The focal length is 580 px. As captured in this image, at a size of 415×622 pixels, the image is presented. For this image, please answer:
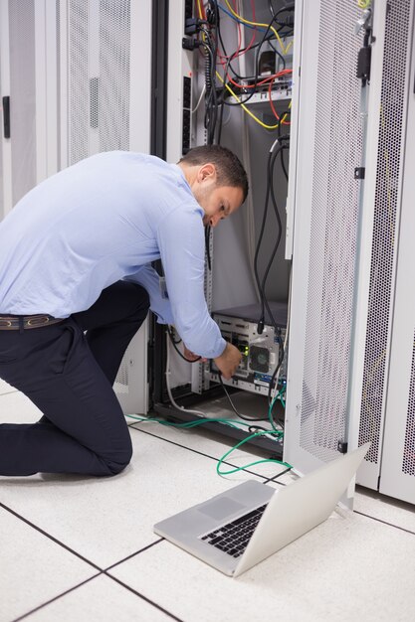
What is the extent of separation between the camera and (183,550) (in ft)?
4.90

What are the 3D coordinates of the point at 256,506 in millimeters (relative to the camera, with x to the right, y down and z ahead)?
(142, 569, 1688)

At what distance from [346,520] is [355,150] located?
1.06 m

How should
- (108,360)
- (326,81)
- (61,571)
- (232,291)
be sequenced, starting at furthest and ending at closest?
(232,291) > (108,360) > (326,81) > (61,571)

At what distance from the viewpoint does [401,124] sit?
1.61 metres

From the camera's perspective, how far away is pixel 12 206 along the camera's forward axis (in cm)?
313

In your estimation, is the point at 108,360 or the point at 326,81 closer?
the point at 326,81

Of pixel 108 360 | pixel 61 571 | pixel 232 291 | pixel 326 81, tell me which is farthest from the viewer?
pixel 232 291

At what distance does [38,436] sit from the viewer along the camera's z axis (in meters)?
1.82

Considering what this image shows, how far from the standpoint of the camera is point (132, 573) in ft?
4.54

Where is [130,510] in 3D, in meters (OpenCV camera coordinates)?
(-0.22, 0.58, 1.68)

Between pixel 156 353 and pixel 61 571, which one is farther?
pixel 156 353

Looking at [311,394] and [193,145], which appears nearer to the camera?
[311,394]

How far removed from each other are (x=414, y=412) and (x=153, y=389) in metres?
1.10

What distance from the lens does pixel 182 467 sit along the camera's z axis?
198 cm

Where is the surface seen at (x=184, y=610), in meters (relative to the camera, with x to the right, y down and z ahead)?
(-0.05, 0.65, 1.26)

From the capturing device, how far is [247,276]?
2.65 m

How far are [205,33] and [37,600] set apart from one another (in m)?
1.92

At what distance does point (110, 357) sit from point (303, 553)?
3.33ft

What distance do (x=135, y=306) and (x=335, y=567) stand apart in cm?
114

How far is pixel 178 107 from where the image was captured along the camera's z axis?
218cm

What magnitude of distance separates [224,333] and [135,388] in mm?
436

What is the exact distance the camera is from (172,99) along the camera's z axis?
219 centimetres
